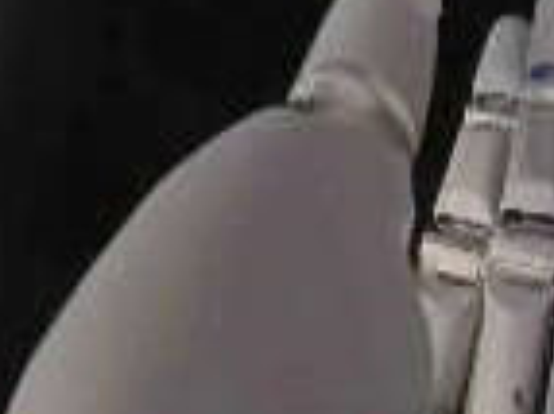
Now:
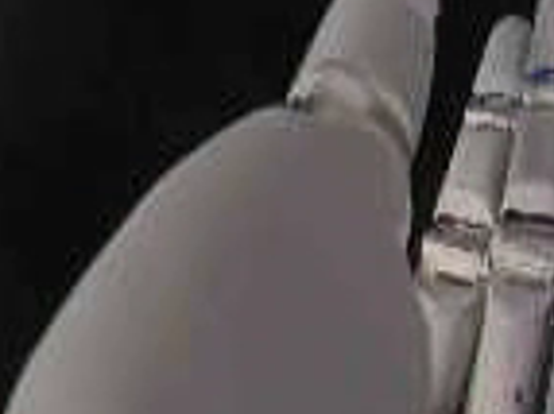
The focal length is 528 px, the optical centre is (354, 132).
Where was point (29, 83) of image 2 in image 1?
[63, 110]
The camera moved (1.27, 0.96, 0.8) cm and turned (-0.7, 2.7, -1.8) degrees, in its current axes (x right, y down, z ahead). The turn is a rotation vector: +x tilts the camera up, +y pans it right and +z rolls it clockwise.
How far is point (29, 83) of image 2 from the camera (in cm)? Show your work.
Same point in image 1: (63, 110)
Lens distortion: too large to triangulate
Depth ≈ 72.6 cm
